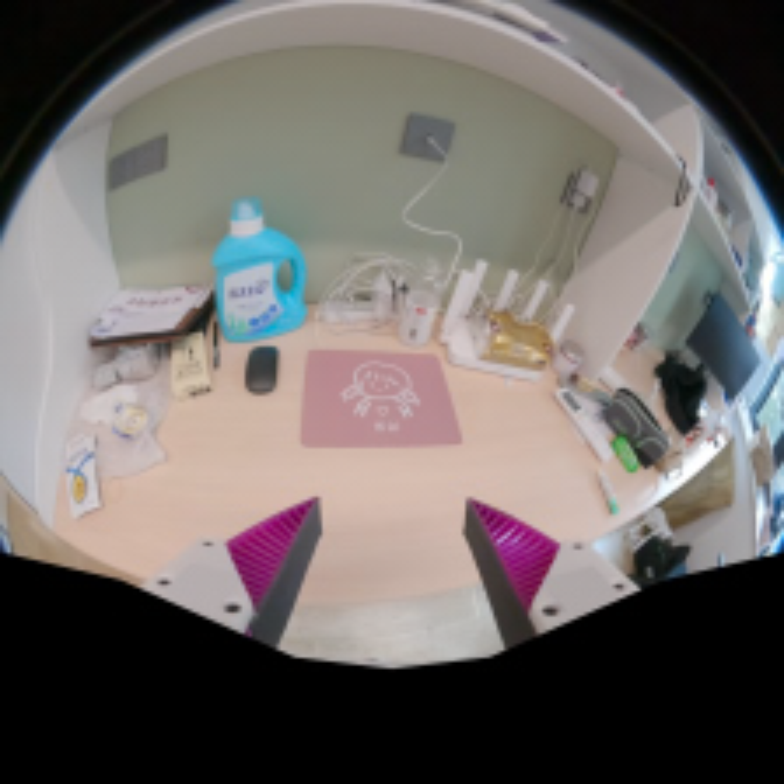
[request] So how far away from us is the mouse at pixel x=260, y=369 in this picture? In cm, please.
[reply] I'd say 48.7 cm.
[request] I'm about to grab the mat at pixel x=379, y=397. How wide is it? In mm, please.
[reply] Around 259 mm across.
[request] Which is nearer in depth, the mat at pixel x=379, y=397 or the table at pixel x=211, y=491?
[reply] The table is closer.
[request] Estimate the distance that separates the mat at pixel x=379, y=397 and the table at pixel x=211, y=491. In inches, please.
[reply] 12.4 in
